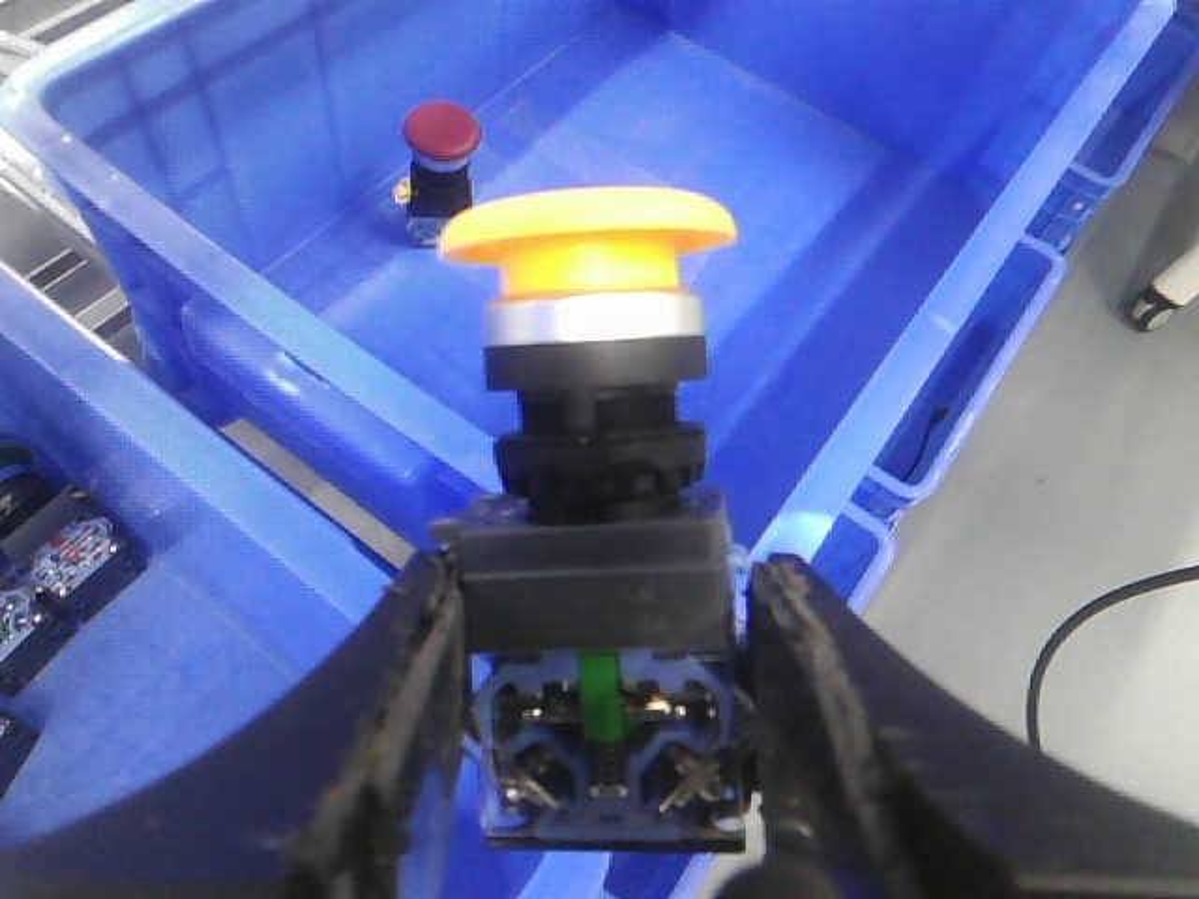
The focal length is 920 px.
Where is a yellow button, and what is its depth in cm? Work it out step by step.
Location: (585, 238)
Edge pixels: (441, 250), (734, 231)
Size in pixels = √((734 − 441)² + (250 − 231)²) = 294 px
True size ≈ 3.7 cm
Depth = focal length × true size / size in pixels = 920 × 3.7 / 294 = 11.6 cm
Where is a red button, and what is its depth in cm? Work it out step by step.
Location: (443, 132)
Edge pixels: (403, 131), (480, 131)
Size in pixels = 480 − 403 = 77 px
True size ≈ 3.8 cm
Depth = focal length × true size / size in pixels = 920 × 3.8 / 77 = 45.4 cm
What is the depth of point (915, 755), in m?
0.072
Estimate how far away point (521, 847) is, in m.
0.117
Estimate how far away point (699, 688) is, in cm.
11.3
